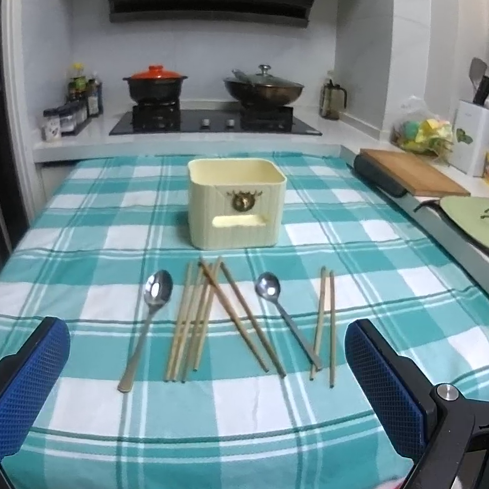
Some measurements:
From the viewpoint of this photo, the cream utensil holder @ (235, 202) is 53 cm away.
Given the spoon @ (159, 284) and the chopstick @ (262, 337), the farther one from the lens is the spoon.
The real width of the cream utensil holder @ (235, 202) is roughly 16 cm.
